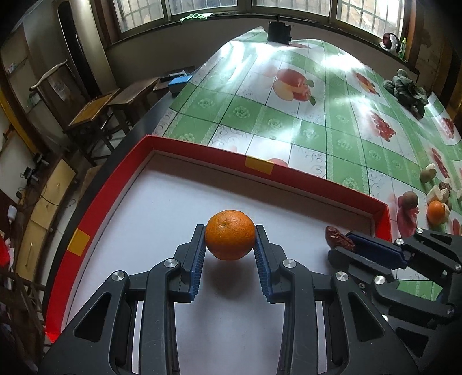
How do the orange mandarin seen at x=229, y=238 and the red-walled box seen at x=317, y=183 compare, which is closer to the camera? -> The orange mandarin
Check whether the orange mandarin seen at x=229, y=238 measures more than 3 in from side to side. -> Nope
closer to camera: the green fruit-print tablecloth seen at x=288, y=115 or the date seen at x=339, y=238? -> The date
